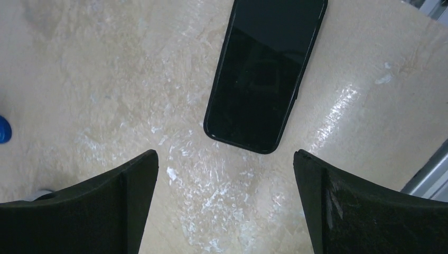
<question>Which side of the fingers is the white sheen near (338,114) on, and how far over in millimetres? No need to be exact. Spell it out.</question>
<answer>Right by one hundred four millimetres</answer>
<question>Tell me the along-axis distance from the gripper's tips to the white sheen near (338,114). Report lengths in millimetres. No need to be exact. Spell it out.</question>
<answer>Sixty-three millimetres</answer>
